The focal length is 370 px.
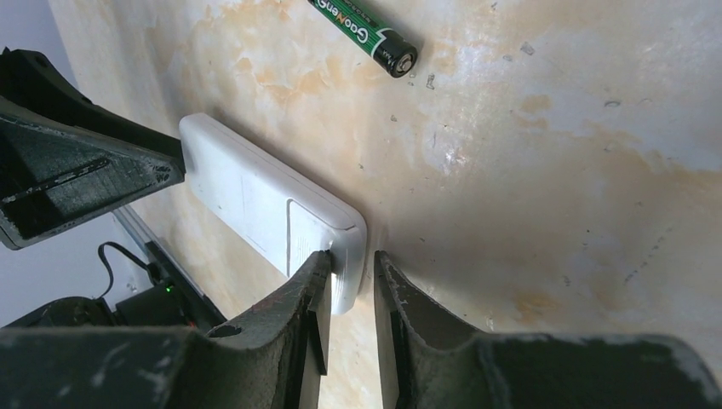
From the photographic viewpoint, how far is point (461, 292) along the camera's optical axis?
5.03 inches

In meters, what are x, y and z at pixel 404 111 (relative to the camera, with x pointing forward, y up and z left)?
(0.118, 0.031, -0.014)

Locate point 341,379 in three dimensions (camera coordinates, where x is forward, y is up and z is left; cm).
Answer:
(22.0, -10.3, 1.2)

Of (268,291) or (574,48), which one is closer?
(574,48)

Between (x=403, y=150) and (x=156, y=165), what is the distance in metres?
0.146

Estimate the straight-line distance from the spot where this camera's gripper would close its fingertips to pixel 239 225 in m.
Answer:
0.080

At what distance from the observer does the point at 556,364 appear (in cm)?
3.2

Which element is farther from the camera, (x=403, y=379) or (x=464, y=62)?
(x=464, y=62)

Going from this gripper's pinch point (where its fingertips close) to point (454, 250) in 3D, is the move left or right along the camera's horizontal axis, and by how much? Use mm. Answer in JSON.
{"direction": "right", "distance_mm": 35}

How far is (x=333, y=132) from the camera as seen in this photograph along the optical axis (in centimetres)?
14.6

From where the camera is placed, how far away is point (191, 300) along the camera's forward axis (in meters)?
0.397

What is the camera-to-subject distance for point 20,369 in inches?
1.23

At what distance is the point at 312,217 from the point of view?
5.83 inches

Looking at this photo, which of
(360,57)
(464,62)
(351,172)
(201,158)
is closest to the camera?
(464,62)

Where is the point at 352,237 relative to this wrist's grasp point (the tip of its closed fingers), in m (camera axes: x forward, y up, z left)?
(-0.005, 0.009, 0.000)

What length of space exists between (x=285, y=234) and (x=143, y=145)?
13.2 cm

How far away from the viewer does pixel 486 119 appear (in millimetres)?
99

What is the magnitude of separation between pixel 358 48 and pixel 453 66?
37mm

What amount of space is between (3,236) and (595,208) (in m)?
0.249

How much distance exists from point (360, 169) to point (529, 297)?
73 mm

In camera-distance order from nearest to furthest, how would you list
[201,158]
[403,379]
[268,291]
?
[403,379], [201,158], [268,291]

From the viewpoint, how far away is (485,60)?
3.69 inches

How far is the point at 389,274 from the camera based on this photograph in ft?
0.376

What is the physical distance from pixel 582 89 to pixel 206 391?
9.1cm

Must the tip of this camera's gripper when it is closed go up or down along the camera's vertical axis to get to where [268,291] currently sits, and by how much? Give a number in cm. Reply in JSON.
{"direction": "down", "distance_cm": 3.8}

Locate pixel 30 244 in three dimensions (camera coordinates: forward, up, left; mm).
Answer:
(187, -19, 170)
